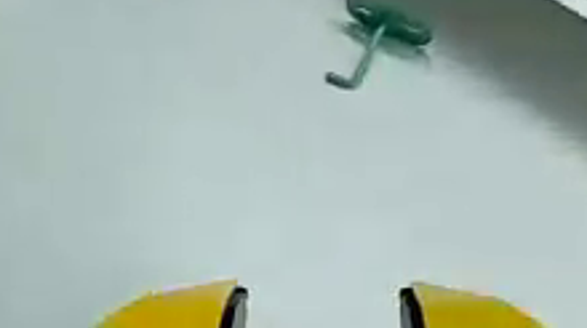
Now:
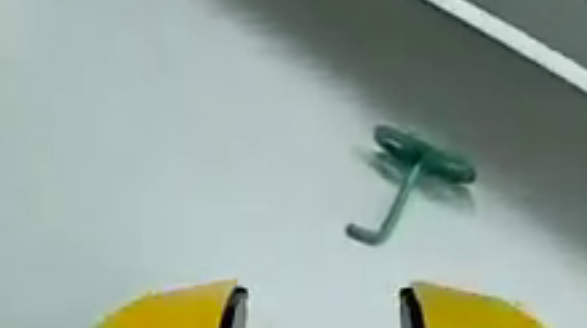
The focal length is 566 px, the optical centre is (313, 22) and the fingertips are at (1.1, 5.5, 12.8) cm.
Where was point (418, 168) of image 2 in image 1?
[381, 30]
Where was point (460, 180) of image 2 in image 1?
[418, 42]
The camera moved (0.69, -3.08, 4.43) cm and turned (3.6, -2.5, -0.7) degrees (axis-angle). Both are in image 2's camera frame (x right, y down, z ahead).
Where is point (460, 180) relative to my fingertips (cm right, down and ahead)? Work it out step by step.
In image 1: (418, 42)
Lens distortion: too large to triangulate
Depth: about 21.1 cm
Right of the camera: about 5.8 cm
Down from the camera: about 6.2 cm
Offset = (right, down, depth) - fingertips = (5.8, 6.2, 21.1) - (1.1, 5.5, 12.8) = (4.7, 0.7, 8.3) cm
Between the fingers? no
